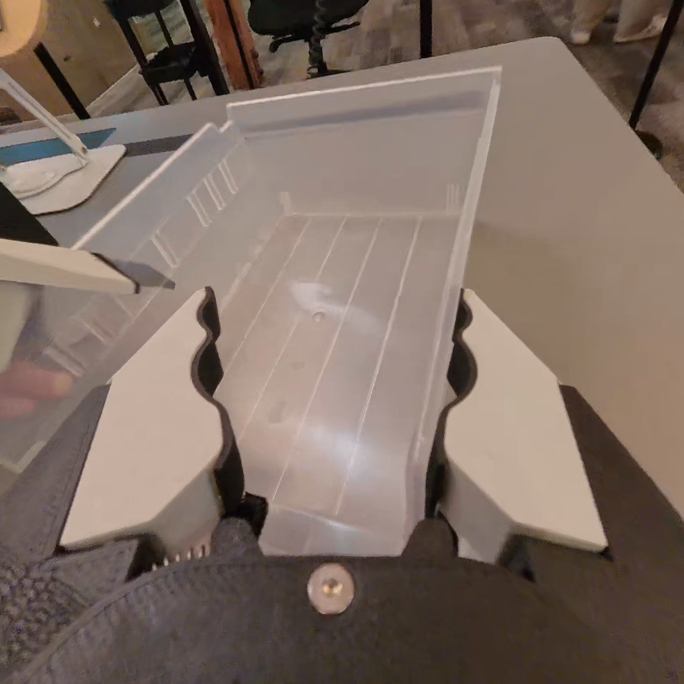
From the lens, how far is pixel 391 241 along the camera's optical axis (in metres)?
0.31

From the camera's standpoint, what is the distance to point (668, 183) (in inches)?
11.91

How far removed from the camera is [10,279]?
146 millimetres

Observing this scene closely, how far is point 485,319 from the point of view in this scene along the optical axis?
0.366 ft

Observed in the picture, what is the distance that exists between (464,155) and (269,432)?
236mm

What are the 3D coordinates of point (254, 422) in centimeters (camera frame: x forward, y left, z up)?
(23.7, 5.4, -4.9)

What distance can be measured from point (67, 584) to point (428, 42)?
7.144ft

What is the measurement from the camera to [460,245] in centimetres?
15.0

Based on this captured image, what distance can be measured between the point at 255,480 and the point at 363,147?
9.88 inches

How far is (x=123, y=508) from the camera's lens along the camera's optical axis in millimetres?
63

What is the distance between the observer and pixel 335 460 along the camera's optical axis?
0.21 metres

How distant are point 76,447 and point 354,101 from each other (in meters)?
0.28

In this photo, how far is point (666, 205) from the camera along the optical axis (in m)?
0.29

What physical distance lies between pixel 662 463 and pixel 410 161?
0.803ft

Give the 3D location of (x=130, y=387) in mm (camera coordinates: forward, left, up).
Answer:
(86, 47, -10)

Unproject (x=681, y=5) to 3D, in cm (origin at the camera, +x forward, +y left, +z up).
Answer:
(105.3, -96.1, 95.3)

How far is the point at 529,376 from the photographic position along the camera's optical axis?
92mm
